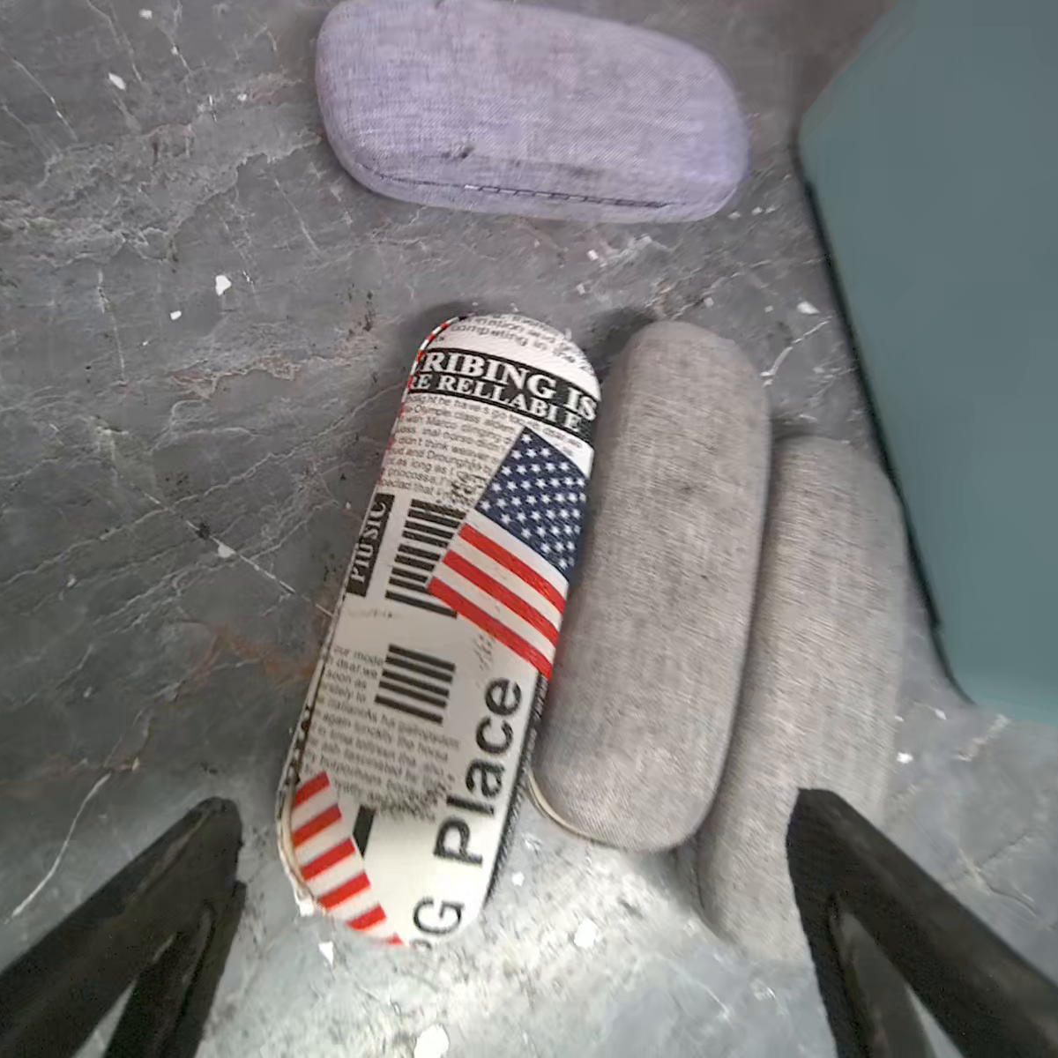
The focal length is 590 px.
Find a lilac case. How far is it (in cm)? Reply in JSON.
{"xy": [527, 109], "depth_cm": 19.1}
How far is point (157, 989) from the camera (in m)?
0.078
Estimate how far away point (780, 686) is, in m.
0.180
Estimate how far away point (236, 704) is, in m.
0.164
